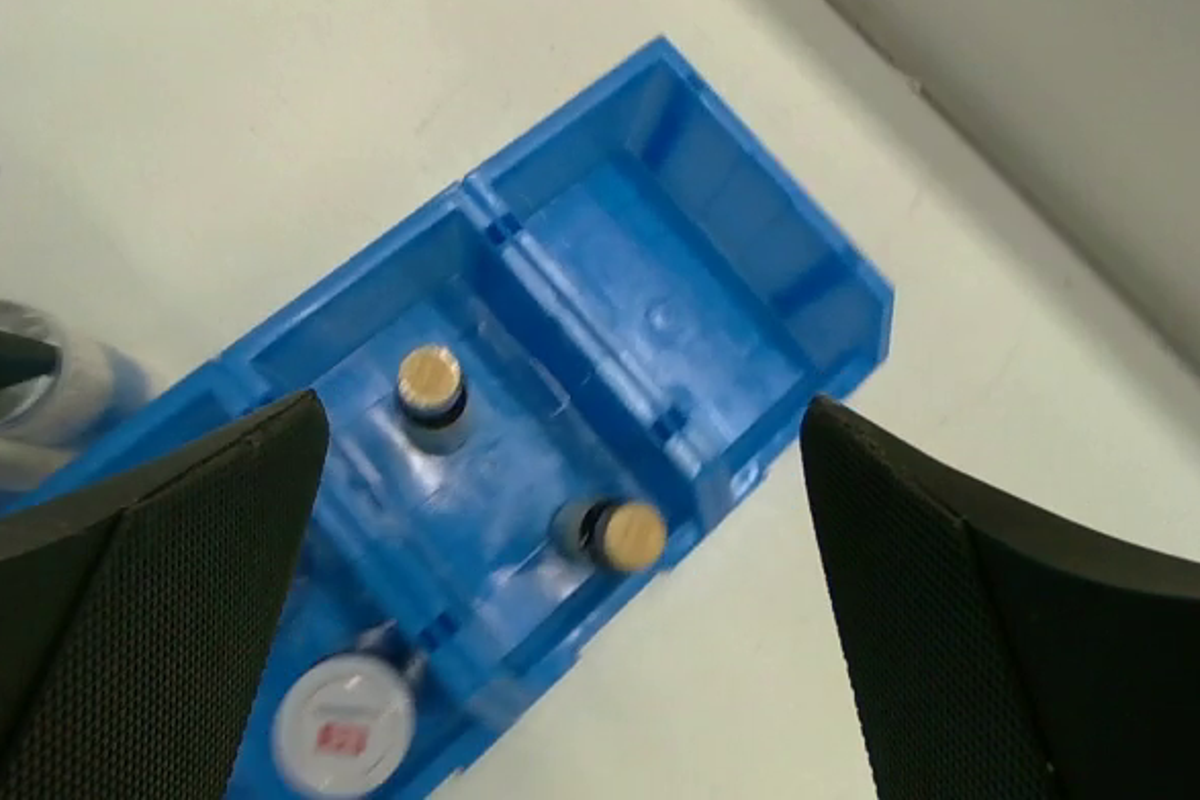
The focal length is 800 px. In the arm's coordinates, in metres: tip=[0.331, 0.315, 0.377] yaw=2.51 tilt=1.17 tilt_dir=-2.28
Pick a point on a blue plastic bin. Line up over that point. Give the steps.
Blue plastic bin: at (642, 297)
Going straight down, the gripper lands at: (481, 507)
Offset right in the picture ≈ 0.103 m
Offset up in the picture ≈ 0.141 m
Picture right, in the arm's axes = (cos(yaw), sin(yaw)) = (cos(2.51), sin(2.51)) = (-0.807, 0.590)
Picture up, in the arm's axes = (-sin(yaw), cos(yaw)) = (-0.590, -0.807)
Move = offset right × picture right + offset up × picture up = 0.103 × (-0.807, 0.590) + 0.141 × (-0.590, -0.807) = (-0.166, -0.053) m
Goal = tip + move = (0.331, 0.315) + (-0.166, -0.053) = (0.165, 0.262) m
Length of the move = √((-0.166)² + (-0.053)²) = 0.174 m
Lined up already (within 0.02 m)? 0.174 ≥ 0.02, so no
